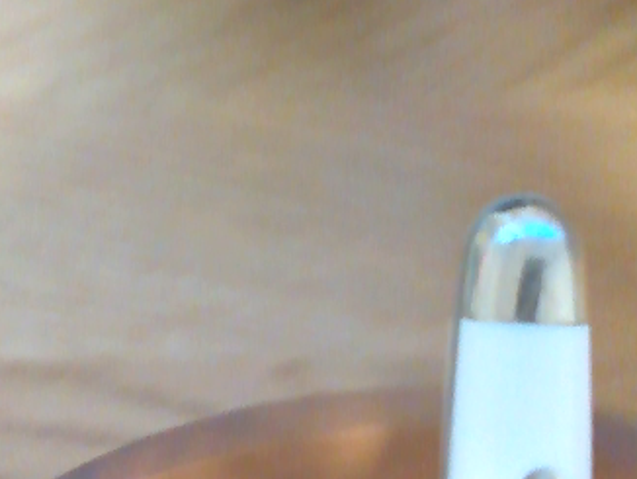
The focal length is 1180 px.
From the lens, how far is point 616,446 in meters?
0.16

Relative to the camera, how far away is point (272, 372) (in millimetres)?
216

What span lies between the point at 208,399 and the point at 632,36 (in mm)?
112

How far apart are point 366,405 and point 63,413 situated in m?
0.07

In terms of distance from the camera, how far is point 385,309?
22.2 centimetres

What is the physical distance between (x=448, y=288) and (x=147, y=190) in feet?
0.20

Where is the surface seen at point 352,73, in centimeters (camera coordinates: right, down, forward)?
(0.7, -3.3, 23.8)

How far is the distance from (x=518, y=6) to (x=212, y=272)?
3.30 inches

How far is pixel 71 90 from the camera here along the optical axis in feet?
0.77

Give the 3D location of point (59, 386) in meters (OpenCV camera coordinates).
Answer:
(-0.047, 0.027, 0.213)

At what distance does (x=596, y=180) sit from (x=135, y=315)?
9.2cm

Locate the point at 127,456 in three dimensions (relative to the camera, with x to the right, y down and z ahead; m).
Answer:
(-0.025, 0.029, 0.154)

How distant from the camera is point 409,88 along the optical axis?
0.24 meters

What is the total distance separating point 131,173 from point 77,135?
1.4 centimetres

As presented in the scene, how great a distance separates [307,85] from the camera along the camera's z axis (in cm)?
23.7

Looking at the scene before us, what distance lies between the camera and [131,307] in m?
0.22

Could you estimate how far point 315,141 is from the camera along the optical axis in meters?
0.23

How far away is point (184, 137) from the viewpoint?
23.1cm
